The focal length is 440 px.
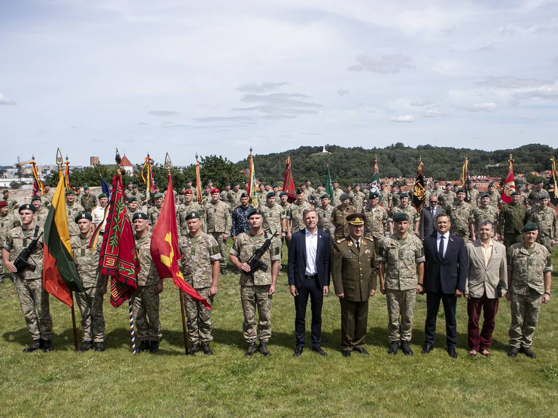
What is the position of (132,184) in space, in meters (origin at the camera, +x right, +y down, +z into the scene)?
(-6.75, -1.13, 20.22)

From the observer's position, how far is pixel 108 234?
7261 millimetres

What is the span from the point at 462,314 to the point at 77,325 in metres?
8.05

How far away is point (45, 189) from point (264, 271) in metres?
16.3

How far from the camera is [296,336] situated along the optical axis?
24.0 feet

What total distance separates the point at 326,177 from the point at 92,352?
17871mm

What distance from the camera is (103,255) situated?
23.7 ft

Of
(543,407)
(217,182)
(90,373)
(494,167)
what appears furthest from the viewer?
(494,167)

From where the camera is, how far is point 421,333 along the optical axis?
27.0 ft

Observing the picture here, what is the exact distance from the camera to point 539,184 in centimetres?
1734

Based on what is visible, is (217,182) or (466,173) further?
(217,182)

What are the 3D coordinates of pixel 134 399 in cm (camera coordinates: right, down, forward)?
(-192, 253, 585)

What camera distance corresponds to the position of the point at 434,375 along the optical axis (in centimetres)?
644

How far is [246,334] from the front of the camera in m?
7.39

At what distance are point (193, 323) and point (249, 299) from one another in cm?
104

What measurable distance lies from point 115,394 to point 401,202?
339 inches

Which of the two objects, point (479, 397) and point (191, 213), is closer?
point (479, 397)

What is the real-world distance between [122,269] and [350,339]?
391 cm

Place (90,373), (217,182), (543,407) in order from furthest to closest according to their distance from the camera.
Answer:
(217,182) → (90,373) → (543,407)

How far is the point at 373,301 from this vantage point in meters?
10.4

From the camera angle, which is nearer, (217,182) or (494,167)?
(217,182)

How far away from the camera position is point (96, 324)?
24.9 ft

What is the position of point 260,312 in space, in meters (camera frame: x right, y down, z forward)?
(-0.32, 1.74, 7.34)
